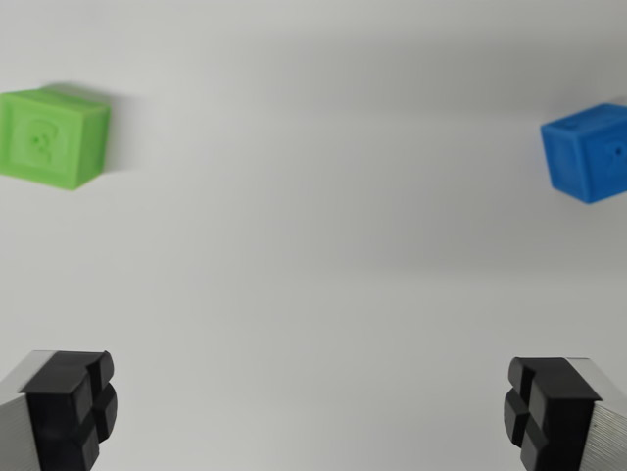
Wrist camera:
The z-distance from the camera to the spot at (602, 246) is 43.3 centimeters.
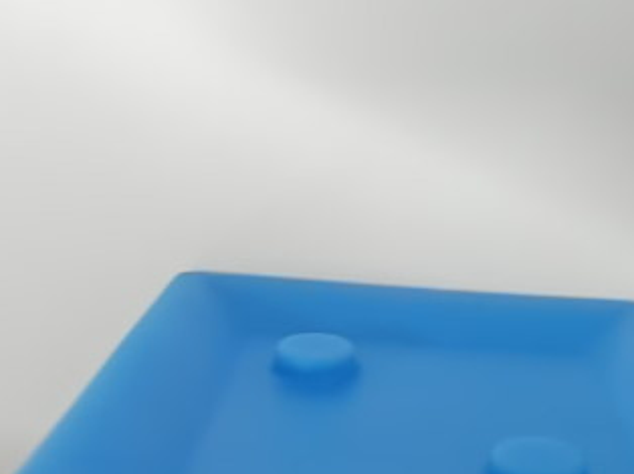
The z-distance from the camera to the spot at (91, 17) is 11.0 centimeters.
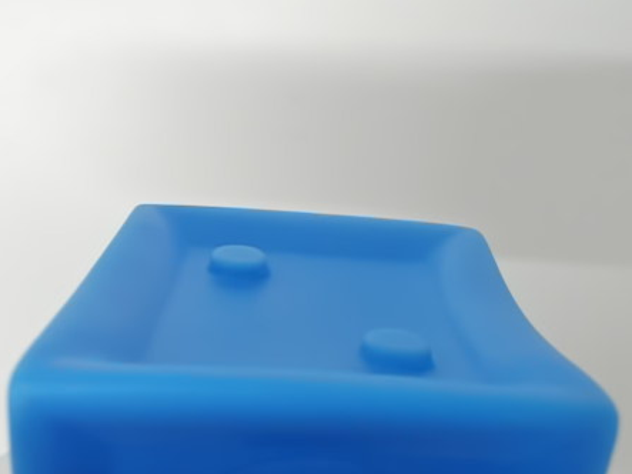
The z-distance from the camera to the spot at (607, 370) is 24.3 centimeters.
